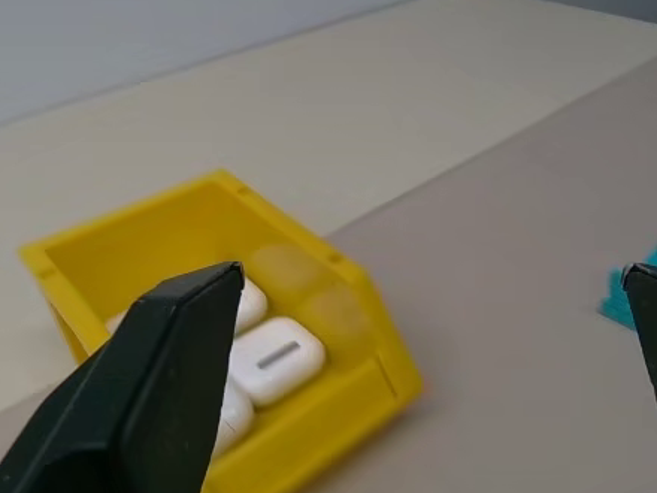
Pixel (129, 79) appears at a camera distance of 65.8 centimetres.
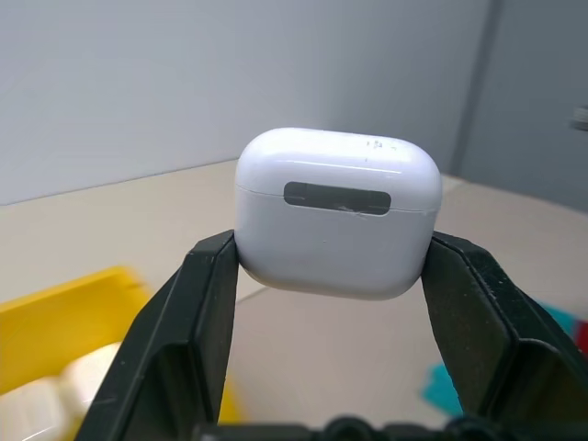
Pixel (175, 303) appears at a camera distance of 6.6 centimetres.
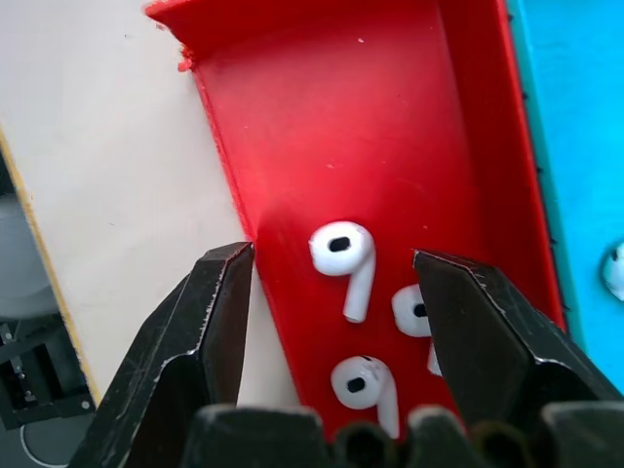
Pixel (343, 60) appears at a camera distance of 10.2 centimetres.
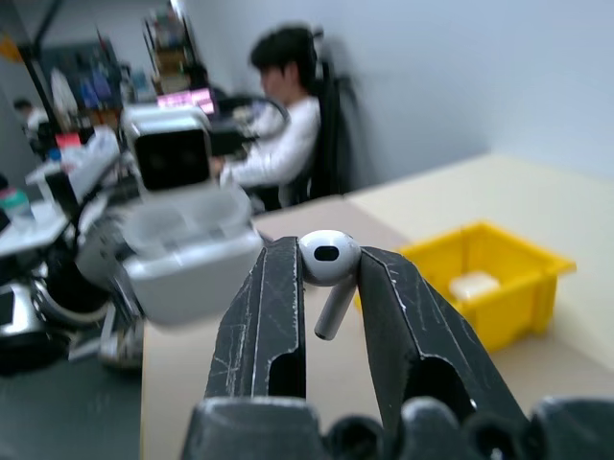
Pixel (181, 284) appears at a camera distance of 14.6 centimetres.
